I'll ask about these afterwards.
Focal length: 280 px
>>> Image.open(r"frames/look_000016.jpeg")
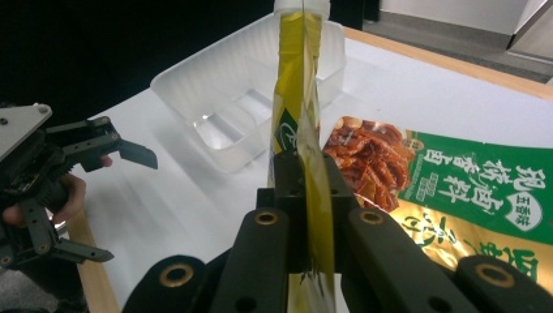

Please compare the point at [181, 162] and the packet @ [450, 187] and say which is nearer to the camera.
The packet @ [450, 187]
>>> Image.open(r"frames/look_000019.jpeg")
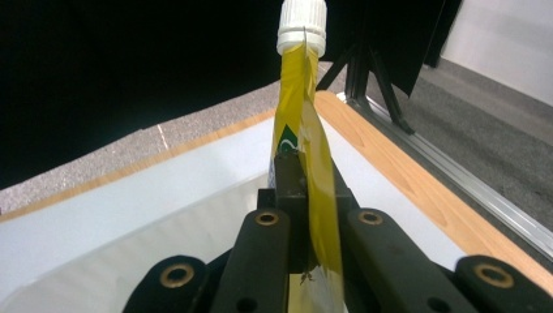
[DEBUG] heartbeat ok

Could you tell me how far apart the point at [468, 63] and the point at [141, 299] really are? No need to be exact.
1797 millimetres
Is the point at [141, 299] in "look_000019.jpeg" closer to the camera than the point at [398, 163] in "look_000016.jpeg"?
Yes
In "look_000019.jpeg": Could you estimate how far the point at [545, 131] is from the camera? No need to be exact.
1218 millimetres
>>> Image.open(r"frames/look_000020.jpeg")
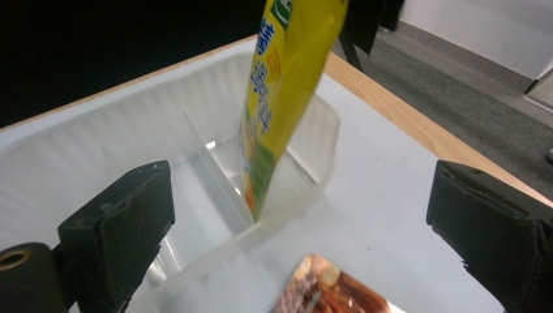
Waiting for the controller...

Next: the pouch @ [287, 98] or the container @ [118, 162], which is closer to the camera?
The pouch
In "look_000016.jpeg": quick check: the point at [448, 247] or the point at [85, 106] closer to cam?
The point at [448, 247]
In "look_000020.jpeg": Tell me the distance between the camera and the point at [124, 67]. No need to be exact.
1159 millimetres
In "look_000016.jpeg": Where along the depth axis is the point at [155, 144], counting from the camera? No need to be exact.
418 millimetres
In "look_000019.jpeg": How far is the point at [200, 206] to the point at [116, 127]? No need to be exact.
1124 millimetres
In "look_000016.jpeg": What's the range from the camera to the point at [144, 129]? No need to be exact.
447 millimetres
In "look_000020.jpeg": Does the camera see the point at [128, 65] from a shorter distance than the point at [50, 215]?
No
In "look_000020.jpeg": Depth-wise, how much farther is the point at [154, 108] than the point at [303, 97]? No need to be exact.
124 millimetres
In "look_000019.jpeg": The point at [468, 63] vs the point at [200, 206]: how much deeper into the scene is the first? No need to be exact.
1214 millimetres
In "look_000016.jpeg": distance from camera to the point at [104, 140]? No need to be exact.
275 millimetres
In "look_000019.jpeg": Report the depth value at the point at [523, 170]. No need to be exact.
1094 millimetres
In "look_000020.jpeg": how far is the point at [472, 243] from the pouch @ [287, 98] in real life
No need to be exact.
99 millimetres
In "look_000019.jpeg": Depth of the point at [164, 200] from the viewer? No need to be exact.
349 millimetres
